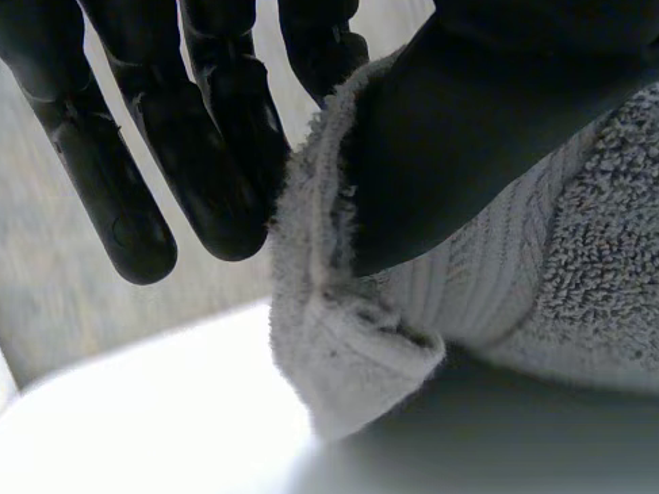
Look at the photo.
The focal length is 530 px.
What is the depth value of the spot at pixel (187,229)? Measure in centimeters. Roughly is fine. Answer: 59 cm
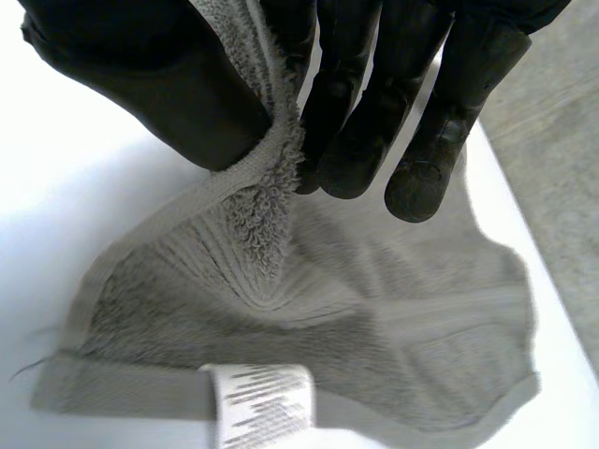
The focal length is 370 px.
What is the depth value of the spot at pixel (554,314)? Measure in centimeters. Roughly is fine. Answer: 48 cm
